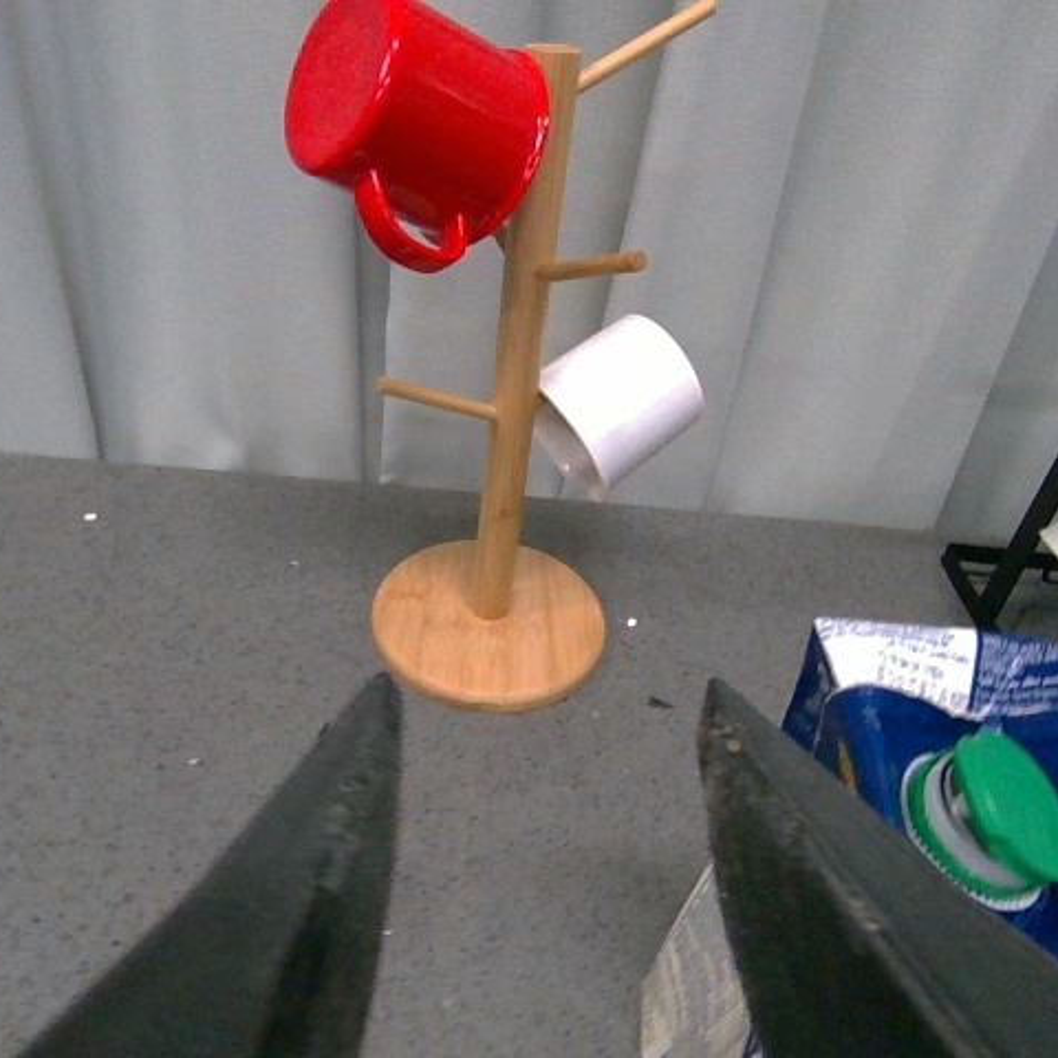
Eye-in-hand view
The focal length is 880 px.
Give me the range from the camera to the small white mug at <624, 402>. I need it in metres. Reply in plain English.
The distance between the lens and the small white mug at <624, 402> is 0.40 m.
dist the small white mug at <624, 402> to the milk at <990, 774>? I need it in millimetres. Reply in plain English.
In the real scene, the small white mug at <624, 402> and the milk at <990, 774> are separated by 257 mm, point to point.
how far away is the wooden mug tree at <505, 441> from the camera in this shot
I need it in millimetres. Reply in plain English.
From the viewpoint of this photo, the wooden mug tree at <505, 441> is 412 mm away.
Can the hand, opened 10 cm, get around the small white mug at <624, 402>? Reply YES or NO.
YES
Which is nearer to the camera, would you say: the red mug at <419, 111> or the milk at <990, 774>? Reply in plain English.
Of the red mug at <419, 111> and the milk at <990, 774>, the one in front from the camera's view is the milk.
